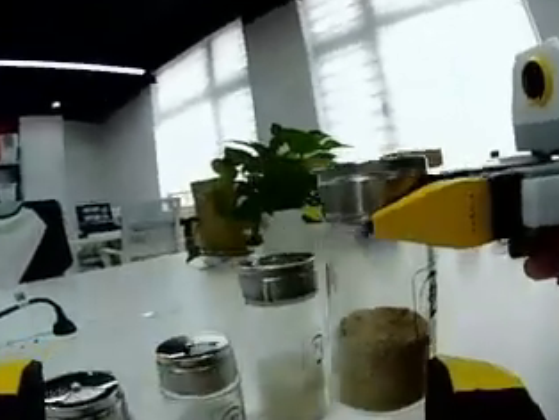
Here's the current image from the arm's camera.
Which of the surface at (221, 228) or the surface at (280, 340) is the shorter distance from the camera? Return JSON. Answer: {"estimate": "surface at (280, 340)"}
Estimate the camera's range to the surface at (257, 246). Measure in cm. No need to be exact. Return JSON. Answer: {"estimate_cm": 119}
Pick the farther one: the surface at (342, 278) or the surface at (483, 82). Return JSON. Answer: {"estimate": "surface at (483, 82)"}
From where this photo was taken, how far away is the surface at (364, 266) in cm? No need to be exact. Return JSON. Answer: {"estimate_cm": 15}
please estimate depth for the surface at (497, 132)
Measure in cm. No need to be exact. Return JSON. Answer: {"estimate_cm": 195}
